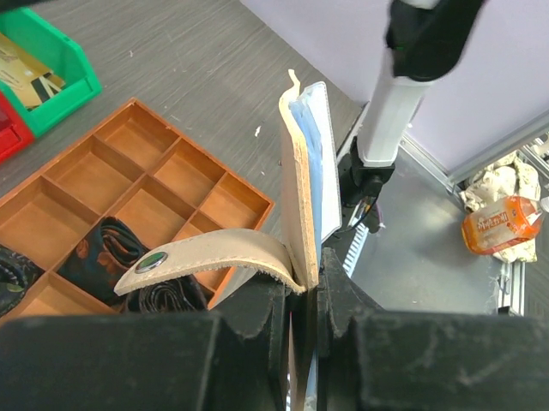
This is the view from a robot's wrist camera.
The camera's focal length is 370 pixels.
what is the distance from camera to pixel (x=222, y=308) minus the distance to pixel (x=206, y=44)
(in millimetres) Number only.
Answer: -650
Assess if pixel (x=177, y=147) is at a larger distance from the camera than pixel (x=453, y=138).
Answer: no
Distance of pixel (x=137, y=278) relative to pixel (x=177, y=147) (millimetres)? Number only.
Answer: 490
